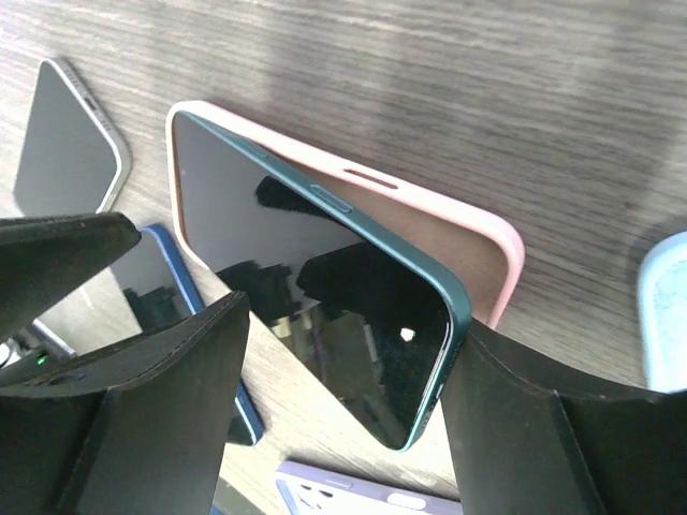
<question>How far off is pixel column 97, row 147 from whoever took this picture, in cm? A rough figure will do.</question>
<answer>The camera is 22 centimeters from pixel column 97, row 147.</answer>
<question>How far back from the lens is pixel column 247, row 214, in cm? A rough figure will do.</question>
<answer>Around 16 centimeters.</answer>
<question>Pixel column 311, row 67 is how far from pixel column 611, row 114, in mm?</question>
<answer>I'd say 91 millimeters.</answer>
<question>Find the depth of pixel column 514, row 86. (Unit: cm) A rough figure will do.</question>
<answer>Pixel column 514, row 86 sits about 11 centimeters away.</answer>
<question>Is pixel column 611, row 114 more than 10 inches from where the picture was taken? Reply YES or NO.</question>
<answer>NO.</answer>
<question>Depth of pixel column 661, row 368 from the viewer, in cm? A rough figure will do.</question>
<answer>Roughly 11 centimeters.</answer>
